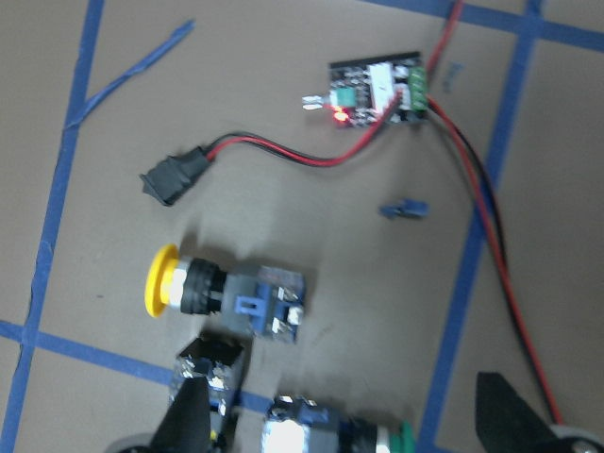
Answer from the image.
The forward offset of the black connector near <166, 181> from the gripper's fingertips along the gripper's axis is 8.8 centimeters.
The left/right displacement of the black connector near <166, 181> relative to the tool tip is 8.9 centimeters left.
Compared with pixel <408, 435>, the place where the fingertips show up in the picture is higher.
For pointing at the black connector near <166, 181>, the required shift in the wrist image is up.
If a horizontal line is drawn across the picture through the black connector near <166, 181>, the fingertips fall below it.
